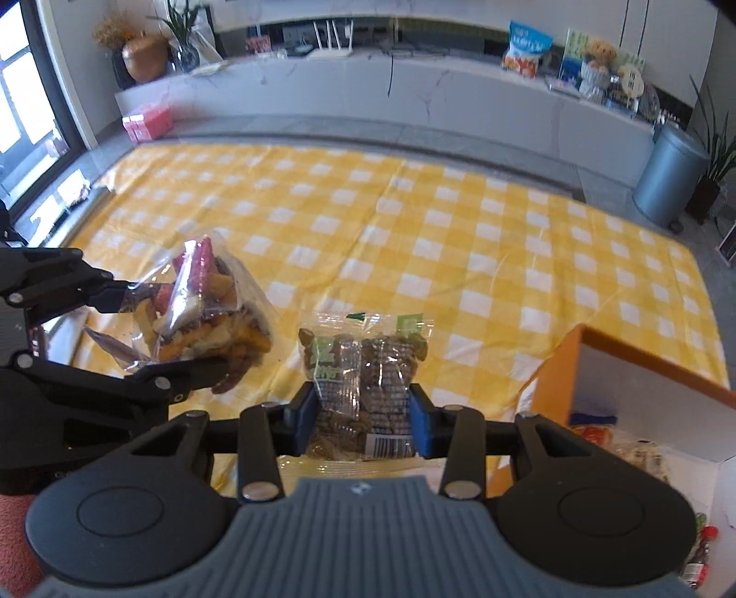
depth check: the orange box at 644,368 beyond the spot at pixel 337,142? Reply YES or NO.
NO

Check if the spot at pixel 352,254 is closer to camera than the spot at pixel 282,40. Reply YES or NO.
YES

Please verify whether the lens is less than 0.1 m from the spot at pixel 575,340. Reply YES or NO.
NO

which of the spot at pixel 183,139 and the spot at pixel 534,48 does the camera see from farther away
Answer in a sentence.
My answer is the spot at pixel 183,139.

